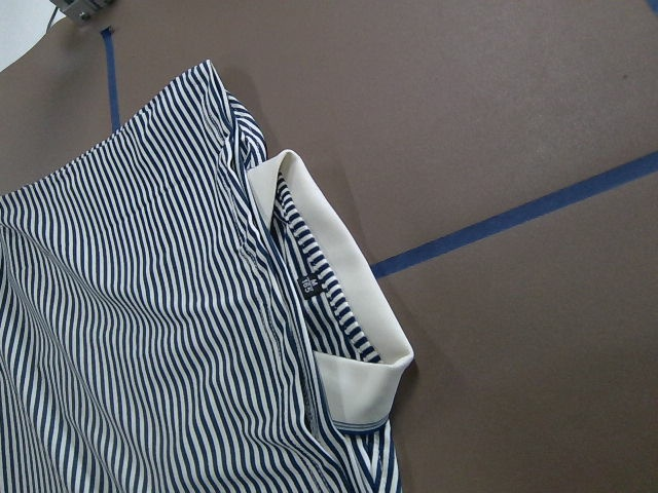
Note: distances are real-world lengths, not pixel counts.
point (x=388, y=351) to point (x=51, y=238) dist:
33 centimeters.
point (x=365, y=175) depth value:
32 centimeters.
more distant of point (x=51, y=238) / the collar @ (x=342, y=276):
Point (x=51, y=238).
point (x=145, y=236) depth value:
38 centimeters.
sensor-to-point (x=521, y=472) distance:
23 centimeters.
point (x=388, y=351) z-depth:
27 centimeters.
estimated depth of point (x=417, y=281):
28 centimeters.
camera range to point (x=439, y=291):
27 centimeters.
